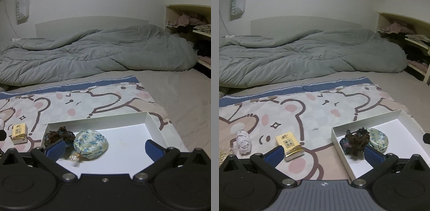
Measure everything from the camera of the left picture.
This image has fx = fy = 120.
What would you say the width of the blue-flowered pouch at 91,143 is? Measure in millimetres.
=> 87 millimetres
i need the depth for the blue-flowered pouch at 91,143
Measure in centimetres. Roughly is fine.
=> 31 centimetres
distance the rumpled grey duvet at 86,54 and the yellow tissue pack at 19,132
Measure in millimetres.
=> 618 millimetres
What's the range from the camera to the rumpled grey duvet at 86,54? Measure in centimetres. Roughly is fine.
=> 74 centimetres
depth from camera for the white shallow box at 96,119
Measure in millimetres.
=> 371 millimetres
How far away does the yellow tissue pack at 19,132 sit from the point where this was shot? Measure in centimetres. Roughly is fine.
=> 34 centimetres
